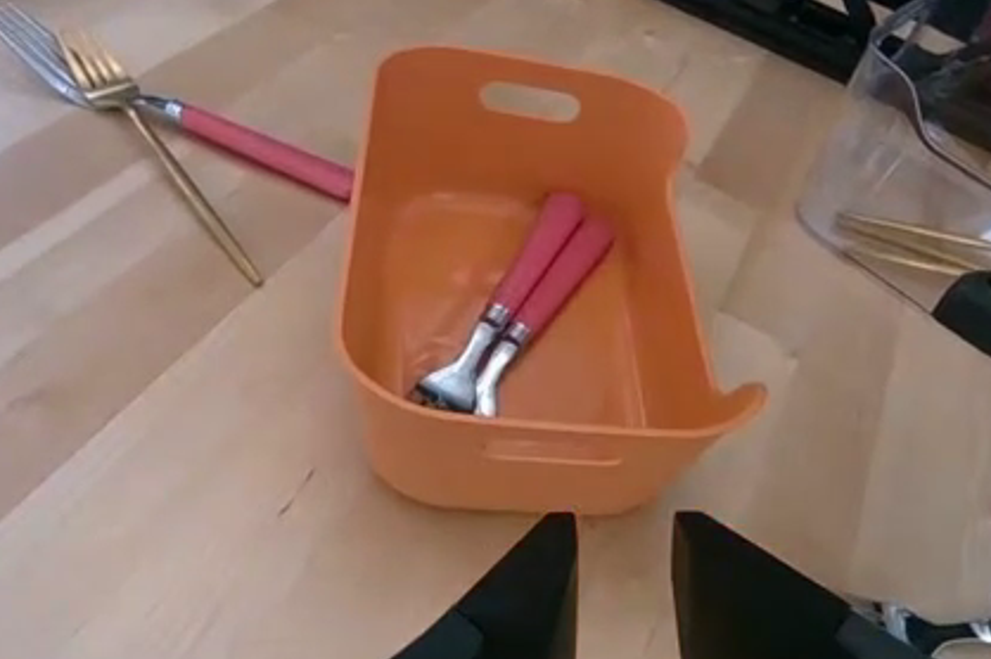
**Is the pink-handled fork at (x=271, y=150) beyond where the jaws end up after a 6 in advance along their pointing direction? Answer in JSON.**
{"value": true}

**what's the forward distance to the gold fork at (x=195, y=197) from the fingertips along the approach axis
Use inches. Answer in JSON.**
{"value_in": 10.8}

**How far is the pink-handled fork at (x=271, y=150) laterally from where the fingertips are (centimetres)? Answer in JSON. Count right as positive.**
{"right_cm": -14.9}

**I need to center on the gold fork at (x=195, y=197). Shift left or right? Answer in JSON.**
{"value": "left"}

